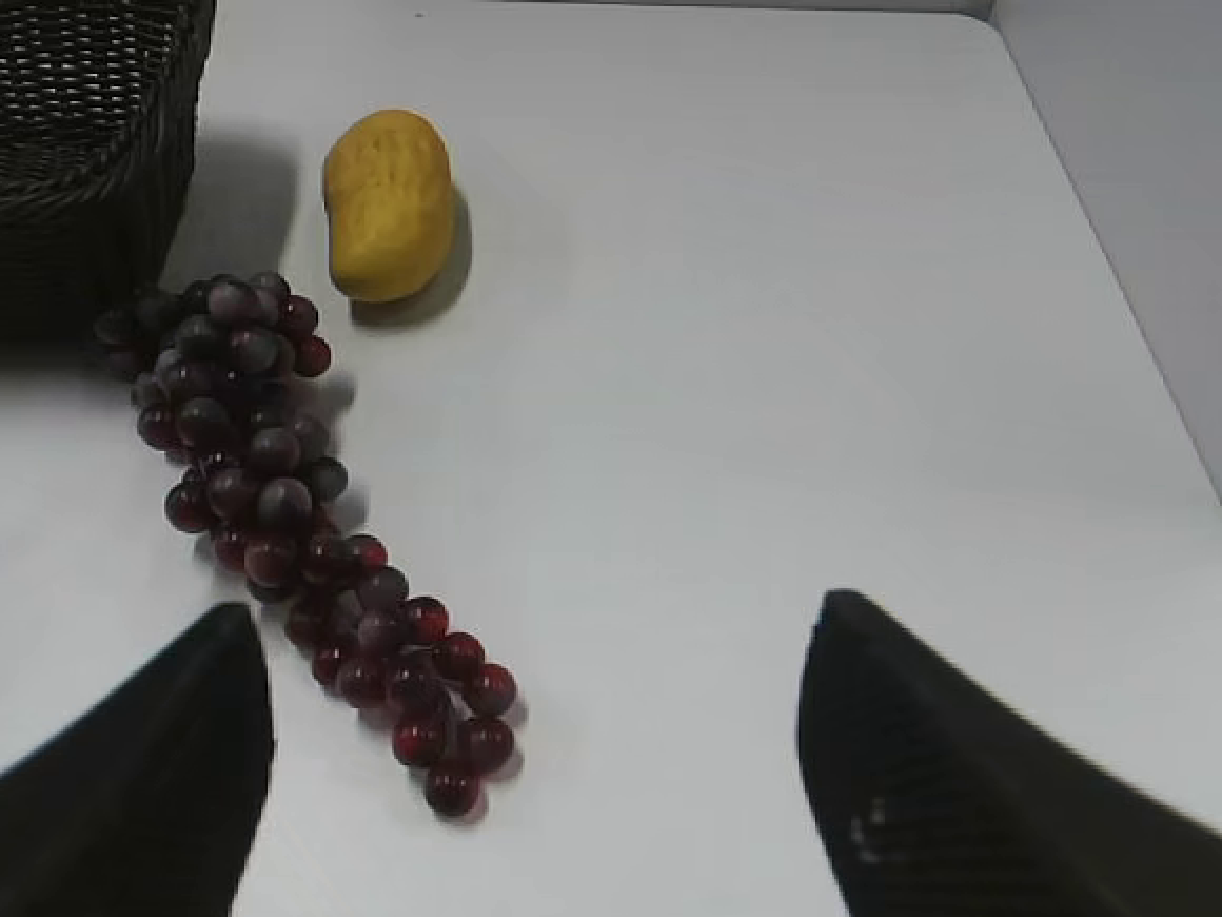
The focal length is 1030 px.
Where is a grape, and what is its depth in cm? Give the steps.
Position in the image: (274, 452)
Opposite edges: (247, 451), (300, 451)
Span in pixels = 300 - 247 = 53 px
Actual span ~ 1.8 cm
Distance from the camera = focal length * actual span / span in pixels = 1030 * 1.8 / 53 = 35.0 cm
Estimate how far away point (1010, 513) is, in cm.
41.4
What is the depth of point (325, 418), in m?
0.438
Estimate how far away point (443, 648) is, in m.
0.335
